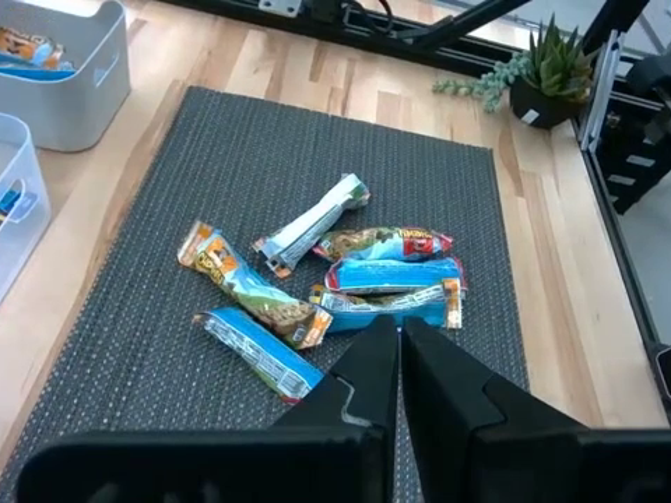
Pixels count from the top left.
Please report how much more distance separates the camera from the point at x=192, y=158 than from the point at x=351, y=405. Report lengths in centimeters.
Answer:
38.1 cm
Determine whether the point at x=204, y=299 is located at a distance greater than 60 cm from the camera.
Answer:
no
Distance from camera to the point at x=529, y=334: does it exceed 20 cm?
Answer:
yes
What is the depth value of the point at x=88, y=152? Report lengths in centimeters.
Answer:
42.7 cm
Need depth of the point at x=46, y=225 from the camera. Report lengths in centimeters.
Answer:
37.5 cm
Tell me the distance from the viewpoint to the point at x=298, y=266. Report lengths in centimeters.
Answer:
39.6 cm
